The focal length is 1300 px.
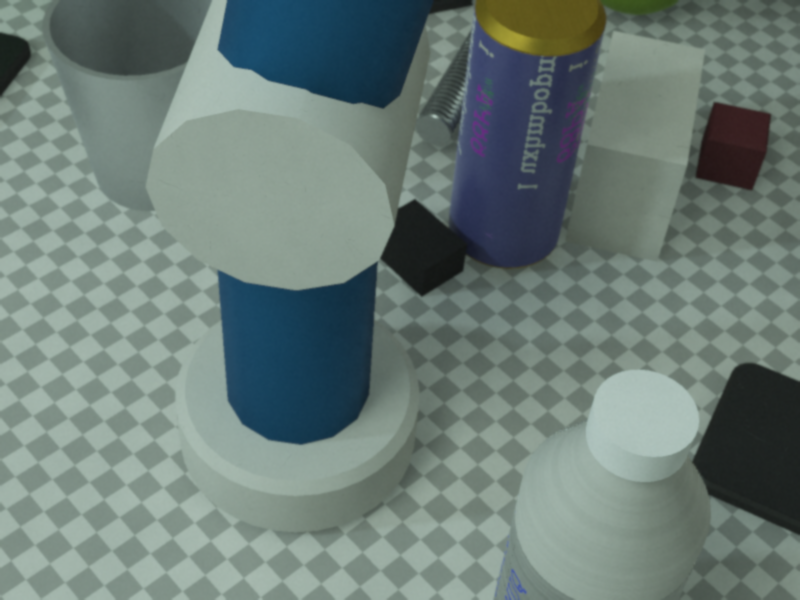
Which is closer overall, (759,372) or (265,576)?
(265,576)

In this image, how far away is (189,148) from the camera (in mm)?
366

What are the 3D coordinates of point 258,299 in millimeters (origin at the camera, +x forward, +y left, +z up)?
(434, 47, 0)

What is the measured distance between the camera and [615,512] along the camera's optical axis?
37.6 centimetres

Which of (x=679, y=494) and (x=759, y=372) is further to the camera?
(x=759, y=372)

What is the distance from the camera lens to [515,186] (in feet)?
1.836

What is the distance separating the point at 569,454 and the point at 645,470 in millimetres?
30

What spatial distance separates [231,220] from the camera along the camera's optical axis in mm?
387

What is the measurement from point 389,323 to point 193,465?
11.9cm

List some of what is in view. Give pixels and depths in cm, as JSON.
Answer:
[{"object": "cube", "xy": [733, 146], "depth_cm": 63.0}, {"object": "can", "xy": [522, 125], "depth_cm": 53.3}]

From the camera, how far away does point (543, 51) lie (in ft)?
1.654

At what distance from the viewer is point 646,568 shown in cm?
38.3

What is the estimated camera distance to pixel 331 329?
447 millimetres

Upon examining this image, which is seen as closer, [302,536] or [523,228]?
[302,536]

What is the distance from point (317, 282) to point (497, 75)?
158 mm

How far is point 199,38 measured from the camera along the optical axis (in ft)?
1.308

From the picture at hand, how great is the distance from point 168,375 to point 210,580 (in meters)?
0.100

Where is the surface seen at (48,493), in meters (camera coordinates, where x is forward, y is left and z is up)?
(0.516, 0.139, -0.077)
